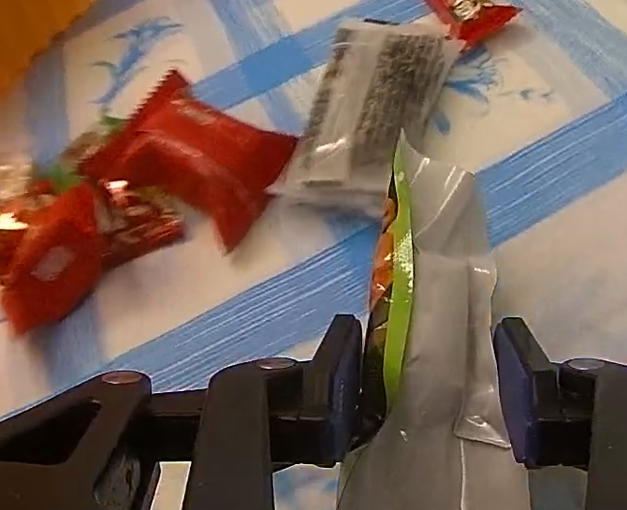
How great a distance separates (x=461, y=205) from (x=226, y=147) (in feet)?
0.34

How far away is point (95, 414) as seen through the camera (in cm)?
8.9

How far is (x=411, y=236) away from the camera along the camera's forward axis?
0.15 metres

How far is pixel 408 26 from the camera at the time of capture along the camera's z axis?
0.823 feet

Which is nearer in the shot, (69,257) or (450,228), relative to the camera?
(450,228)

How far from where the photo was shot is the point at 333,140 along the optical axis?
0.740 feet

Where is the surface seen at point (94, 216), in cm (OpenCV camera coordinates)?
(-7.5, -1.1, 23.1)

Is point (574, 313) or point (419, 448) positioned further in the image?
point (574, 313)

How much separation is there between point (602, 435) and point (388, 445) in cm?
5.6

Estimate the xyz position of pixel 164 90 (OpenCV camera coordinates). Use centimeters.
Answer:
(-5.8, -6.1, 25.8)

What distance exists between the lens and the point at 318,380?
0.336 feet

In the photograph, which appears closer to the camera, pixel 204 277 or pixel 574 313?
pixel 574 313

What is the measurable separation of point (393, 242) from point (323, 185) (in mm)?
75

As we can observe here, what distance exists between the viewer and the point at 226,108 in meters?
0.28

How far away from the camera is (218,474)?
0.241ft

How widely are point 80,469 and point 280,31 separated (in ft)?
0.86

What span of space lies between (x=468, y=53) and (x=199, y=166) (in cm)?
11.3

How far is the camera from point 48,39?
359mm

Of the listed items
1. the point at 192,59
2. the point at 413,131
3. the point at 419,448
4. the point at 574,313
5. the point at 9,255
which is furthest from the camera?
the point at 192,59

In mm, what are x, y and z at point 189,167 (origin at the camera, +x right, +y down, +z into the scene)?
(-42, -28, 233)

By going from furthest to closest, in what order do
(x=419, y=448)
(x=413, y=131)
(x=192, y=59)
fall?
(x=192, y=59)
(x=413, y=131)
(x=419, y=448)

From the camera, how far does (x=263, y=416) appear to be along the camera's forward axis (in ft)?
0.28

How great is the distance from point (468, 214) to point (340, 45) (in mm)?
122
